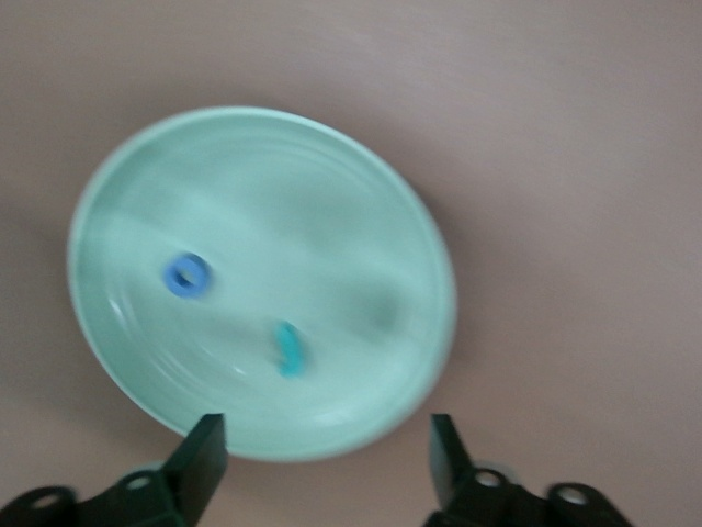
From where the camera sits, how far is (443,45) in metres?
0.200

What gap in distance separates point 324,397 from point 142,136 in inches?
6.88

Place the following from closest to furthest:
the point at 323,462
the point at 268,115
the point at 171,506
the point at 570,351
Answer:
1. the point at 171,506
2. the point at 268,115
3. the point at 570,351
4. the point at 323,462

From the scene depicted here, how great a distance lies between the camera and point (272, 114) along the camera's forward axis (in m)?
0.193

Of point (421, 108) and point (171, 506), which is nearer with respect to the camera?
point (171, 506)

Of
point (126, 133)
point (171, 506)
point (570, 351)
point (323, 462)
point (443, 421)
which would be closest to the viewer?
point (171, 506)

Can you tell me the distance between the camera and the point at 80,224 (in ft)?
0.711

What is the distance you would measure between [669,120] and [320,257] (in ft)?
0.613

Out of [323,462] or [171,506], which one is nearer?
[171,506]

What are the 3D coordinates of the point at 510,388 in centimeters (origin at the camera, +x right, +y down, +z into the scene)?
(9.7, 7.4, 26.2)

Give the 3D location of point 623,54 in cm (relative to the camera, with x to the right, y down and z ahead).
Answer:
(12.6, -10.0, 19.7)

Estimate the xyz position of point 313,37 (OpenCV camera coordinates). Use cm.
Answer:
(-2.0, -11.0, 20.1)

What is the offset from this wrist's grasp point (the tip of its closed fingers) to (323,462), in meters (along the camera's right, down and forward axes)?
(-0.011, 0.071, 0.127)

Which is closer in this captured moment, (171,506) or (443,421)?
(171,506)

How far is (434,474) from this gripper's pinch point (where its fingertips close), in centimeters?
4.4

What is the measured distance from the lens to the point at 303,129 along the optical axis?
19.7 centimetres

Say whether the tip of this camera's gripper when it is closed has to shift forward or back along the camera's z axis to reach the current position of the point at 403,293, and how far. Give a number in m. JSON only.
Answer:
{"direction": "forward", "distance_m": 0.070}

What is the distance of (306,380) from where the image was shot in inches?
10.26

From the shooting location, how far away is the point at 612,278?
9.23 inches

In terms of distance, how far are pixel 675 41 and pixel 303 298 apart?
22.0 cm

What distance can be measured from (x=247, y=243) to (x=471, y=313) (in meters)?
0.133

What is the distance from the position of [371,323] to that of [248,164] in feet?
0.362

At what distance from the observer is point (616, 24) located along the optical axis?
193 mm

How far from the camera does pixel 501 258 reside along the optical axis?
0.234 m

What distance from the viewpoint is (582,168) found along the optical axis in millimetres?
215

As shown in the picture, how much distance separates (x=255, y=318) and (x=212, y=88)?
126 mm

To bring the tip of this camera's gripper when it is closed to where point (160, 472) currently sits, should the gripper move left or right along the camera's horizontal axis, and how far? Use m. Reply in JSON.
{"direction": "left", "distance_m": 0.042}
